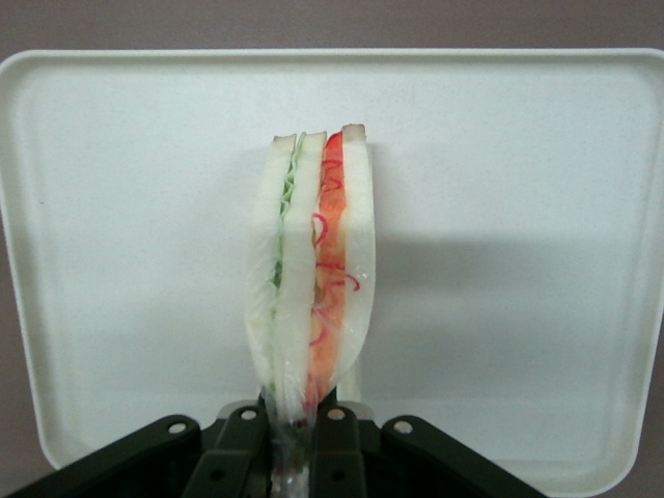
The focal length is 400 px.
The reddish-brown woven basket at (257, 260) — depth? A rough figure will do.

Not in frame.

How far off is the tray at (519, 156) from whoever took this picture? A rough figure will do.

224 mm.

Is there a sandwich in this image?

Yes.

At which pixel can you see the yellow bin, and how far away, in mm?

Can't see any yellow bin.

